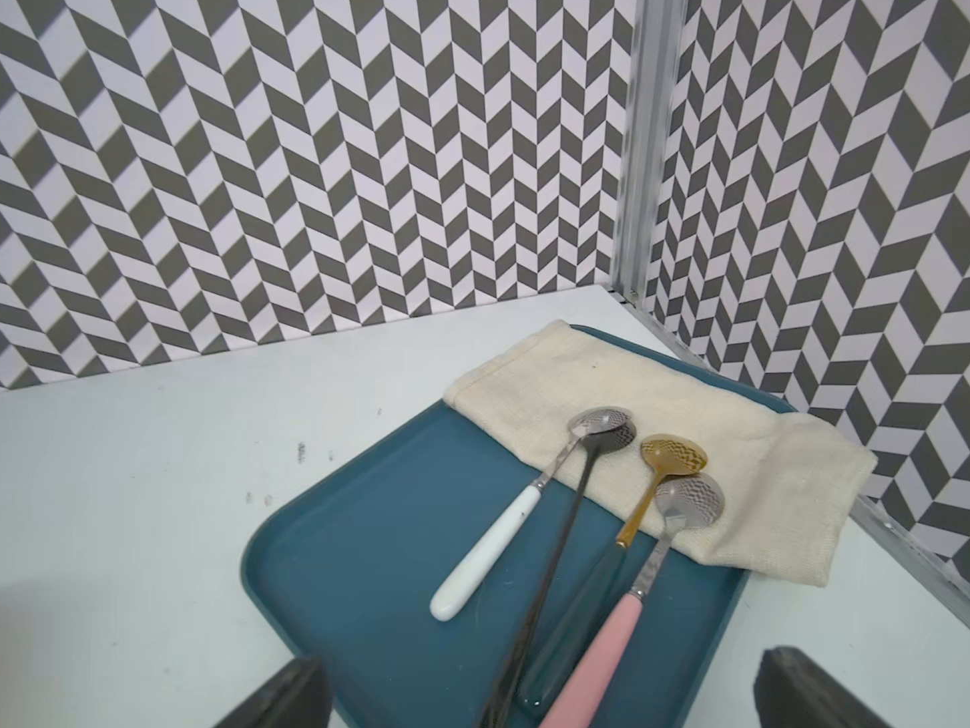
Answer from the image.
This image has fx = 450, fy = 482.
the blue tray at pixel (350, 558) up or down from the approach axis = down
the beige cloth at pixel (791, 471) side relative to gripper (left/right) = right
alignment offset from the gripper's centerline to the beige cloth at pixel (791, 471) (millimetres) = right 160 / down 58
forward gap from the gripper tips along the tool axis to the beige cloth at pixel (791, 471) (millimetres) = 152
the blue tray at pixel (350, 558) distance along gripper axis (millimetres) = 124
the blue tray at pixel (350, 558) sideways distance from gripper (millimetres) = left 88
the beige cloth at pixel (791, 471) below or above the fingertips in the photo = above
